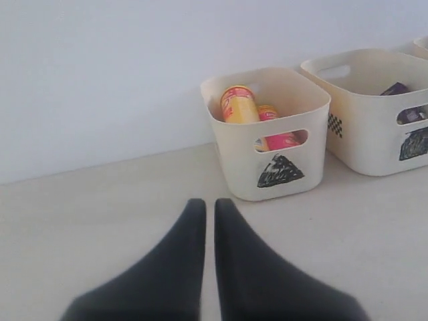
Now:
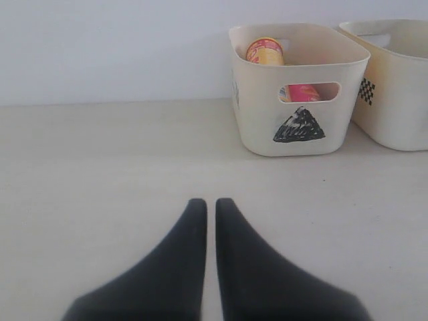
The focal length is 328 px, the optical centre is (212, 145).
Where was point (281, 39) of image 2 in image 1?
[251, 84]
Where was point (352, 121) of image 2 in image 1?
[329, 152]
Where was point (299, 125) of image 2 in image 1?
[278, 170]
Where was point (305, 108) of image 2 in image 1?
[281, 155]
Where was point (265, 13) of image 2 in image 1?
[232, 63]
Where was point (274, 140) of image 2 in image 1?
[258, 186]
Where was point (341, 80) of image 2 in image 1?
[308, 126]
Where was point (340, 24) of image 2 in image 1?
[301, 64]
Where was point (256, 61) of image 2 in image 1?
[230, 111]
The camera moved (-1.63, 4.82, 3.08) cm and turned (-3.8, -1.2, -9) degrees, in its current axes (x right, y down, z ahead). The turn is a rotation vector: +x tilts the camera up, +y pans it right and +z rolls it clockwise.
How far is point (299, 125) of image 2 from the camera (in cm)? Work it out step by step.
In image 1: (278, 170)
Lens distortion: small
Without the rotation = (278, 170) rotated by (3.8, 1.2, 9) degrees = (282, 159)
Disparity in y = 159 - 125 = 34 px
Pixels from centre = 159 - 145 = 14 px
Depth = (focal length × move down - pixels from centre × move ahead) / disparity = (328 × 4.82 - 14 × 3.08) / 34 = (1580.96 - 43.12) / 34 = 1537.84 / 34 = 45.2 cm
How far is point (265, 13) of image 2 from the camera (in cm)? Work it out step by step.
In image 1: (232, 63)
Lens distortion: small
Without the rotation = (232, 63) rotated by (3.8, 1.2, 9) degrees = (254, 44)
Disparity in y = 44 - 13 = 31 px
Pixels from centre = 44 - 145 = -101 px
Depth = (focal length × move down - pixels from centre × move ahead) / disparity = (328 × 4.82 - (-101) × 3.08) / 31 = (1580.96 - (-311.08)) / 31 = 1892.04 / 31 = 61.0 cm
